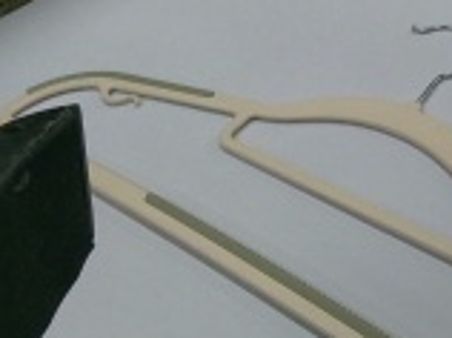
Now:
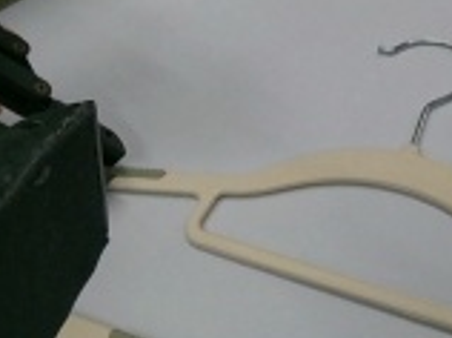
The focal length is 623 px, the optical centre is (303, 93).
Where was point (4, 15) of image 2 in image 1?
out of view
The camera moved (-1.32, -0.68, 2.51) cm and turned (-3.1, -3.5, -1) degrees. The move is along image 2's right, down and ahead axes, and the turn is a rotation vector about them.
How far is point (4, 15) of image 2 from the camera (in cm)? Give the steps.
In image 1: out of view, so can't triangulate
Depth by eye ≈ 41.1 cm
